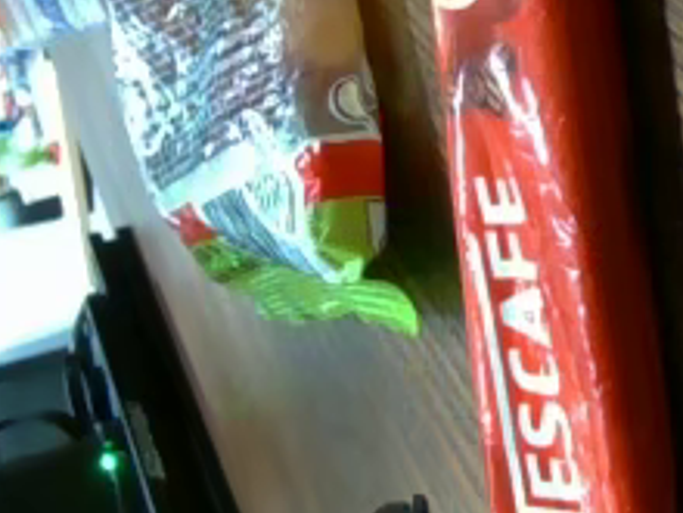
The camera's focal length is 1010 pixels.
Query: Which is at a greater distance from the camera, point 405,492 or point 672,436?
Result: point 405,492
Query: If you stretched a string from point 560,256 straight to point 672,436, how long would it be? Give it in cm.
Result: 2.5
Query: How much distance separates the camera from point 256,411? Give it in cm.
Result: 33.0
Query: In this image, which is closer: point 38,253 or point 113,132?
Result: point 113,132
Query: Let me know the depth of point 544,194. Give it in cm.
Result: 9.7
